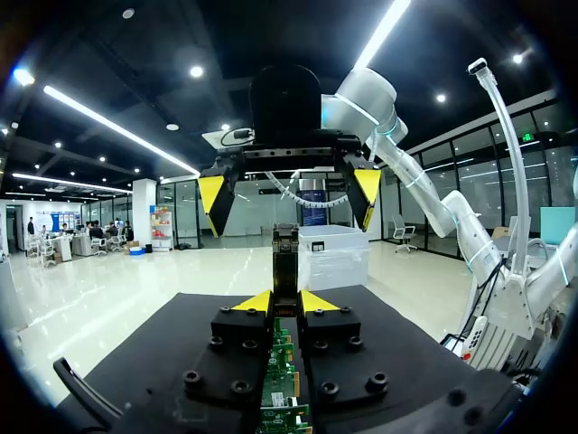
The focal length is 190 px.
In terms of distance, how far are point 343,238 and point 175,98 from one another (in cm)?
310.4

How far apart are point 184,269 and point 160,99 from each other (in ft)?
9.929

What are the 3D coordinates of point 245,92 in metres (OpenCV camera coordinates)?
(-0.652, -1.817, 2.220)

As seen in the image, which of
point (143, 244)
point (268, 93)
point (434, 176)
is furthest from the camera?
point (143, 244)

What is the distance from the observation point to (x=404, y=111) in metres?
2.494

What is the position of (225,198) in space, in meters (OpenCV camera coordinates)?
(-0.053, -0.017, 0.147)

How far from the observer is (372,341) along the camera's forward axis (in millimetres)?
318

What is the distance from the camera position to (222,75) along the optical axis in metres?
1.777

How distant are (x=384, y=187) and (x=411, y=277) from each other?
11.440ft

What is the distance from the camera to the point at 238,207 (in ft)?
17.528

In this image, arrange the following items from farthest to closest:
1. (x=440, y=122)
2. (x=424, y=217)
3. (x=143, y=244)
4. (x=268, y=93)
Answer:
1. (x=143, y=244)
2. (x=424, y=217)
3. (x=440, y=122)
4. (x=268, y=93)

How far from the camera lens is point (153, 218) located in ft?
15.686

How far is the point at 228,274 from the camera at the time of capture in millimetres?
3075

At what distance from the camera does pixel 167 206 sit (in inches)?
200.71

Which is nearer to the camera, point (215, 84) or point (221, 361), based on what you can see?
point (221, 361)

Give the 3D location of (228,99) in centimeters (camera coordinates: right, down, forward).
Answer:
(-92.8, -179.8, 233.0)

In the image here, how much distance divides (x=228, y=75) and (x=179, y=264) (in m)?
3.694

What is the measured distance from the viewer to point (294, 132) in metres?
0.177

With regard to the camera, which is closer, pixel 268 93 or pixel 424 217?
pixel 268 93

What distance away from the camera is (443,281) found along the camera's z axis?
1.995 m

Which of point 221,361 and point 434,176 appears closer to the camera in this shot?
point 221,361

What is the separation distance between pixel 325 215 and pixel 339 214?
0.497m

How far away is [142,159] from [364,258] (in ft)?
17.817
